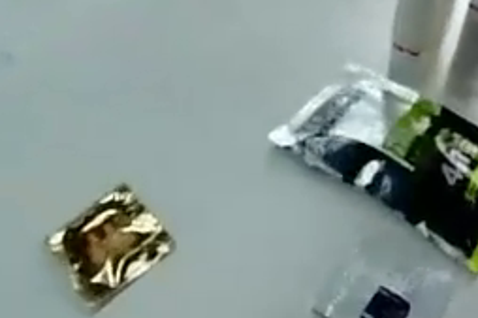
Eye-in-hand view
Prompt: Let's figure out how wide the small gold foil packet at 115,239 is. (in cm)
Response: That'd be about 6.3 cm.

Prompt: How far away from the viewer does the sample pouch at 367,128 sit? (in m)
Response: The camera is 0.257 m from the sample pouch at 367,128.

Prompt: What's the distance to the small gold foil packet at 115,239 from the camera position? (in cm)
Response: About 23.4 cm from the camera.

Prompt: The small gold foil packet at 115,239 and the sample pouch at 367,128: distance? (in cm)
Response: I get 18.3 cm.

